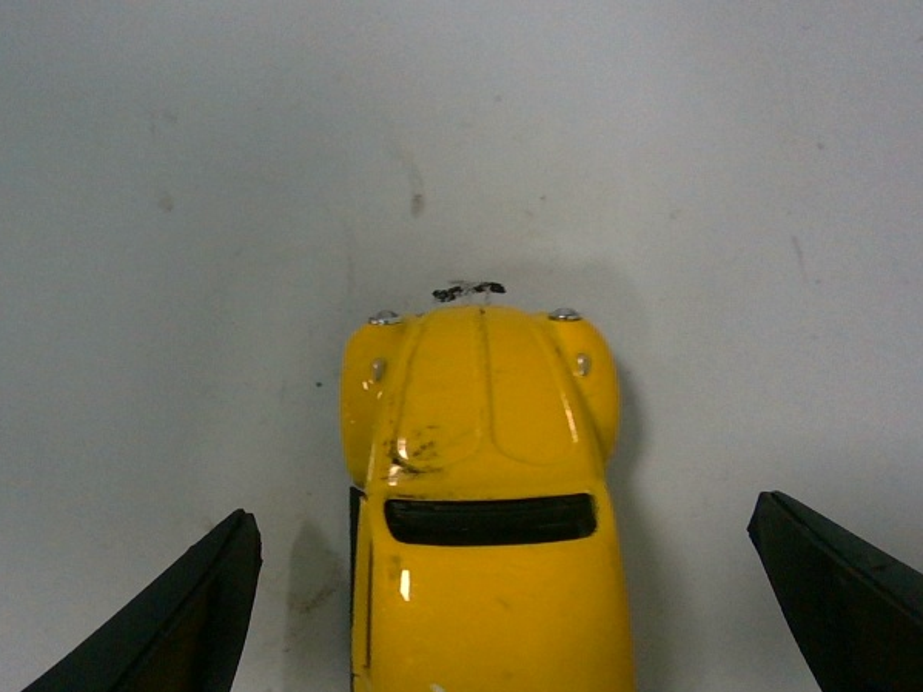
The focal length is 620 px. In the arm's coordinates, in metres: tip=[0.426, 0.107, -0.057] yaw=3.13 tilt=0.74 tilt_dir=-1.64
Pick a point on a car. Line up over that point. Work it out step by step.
Car: at (483, 524)
Spot straight below the gripper: (478, 514)
Offset right in the picture ≈ -0.001 m
Offset up in the picture ≈ -0.001 m
Picture right, in the arm's axes = (cos(yaw), sin(yaw)) = (cos(3.13), sin(3.13)) = (-1.000, 0.012)
Picture up, in the arm's axes = (-sin(yaw), cos(yaw)) = (-0.012, -1.000)
Move = offset right × picture right + offset up × picture up = -0.001 × (-1.000, 0.012) + (-0.001) × (-0.012, -1.000) = (0.001, 0.001) m
Goal = tip + move = (0.426, 0.107) + (0.001, 0.001) = (0.427, 0.108) m
Distance to move = √(0.001² + 0.001²) = 0.001 m
Lined up before moving (within 0.02 m)? 0.001 < 0.02, so yes
